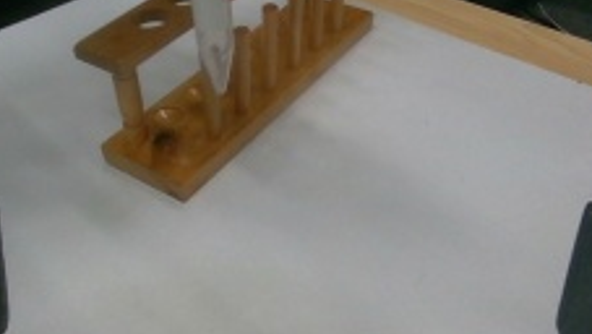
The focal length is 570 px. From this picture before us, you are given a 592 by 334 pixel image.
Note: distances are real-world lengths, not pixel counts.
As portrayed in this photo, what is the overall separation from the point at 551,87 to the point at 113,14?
1.183 feet

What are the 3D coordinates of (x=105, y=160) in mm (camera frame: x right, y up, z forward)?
(-122, 4, 352)

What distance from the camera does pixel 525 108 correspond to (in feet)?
1.297

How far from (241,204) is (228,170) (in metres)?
0.031

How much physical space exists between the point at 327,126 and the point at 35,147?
0.195m

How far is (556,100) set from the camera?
402 millimetres

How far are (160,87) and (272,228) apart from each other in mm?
165

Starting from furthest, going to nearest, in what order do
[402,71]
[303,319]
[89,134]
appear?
[402,71] > [89,134] > [303,319]

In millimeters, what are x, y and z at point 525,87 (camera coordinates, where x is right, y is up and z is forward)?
(155, 54, 412)

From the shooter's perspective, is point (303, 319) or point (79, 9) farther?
point (79, 9)

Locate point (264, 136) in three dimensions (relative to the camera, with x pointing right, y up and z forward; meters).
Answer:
(-0.021, 0.019, 0.372)

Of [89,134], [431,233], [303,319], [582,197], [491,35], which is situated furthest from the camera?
[491,35]

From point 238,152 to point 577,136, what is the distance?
20.8 cm

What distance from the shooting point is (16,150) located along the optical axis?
1.182 feet

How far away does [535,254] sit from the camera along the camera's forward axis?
0.301 meters

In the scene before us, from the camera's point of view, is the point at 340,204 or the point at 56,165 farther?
the point at 56,165

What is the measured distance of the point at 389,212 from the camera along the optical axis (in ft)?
1.057

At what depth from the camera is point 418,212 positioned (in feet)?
1.058

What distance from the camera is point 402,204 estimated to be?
1.072 feet

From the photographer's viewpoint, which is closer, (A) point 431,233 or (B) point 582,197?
(A) point 431,233

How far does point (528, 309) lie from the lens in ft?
0.906

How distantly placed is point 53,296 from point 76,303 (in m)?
0.014

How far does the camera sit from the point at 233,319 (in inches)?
10.49
